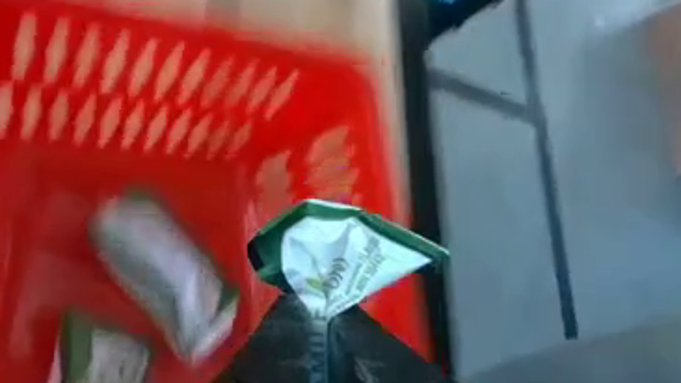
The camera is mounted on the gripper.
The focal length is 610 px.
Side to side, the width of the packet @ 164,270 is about 2.4 centimetres.
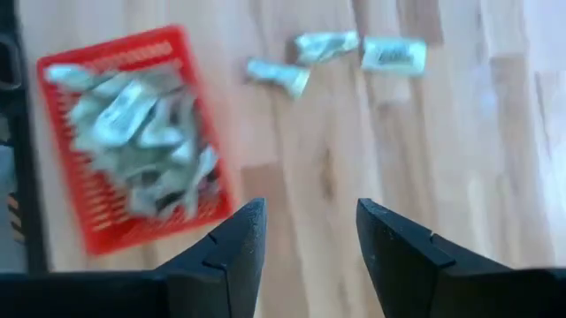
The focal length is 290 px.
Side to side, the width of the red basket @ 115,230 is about 11.2 centimetres.
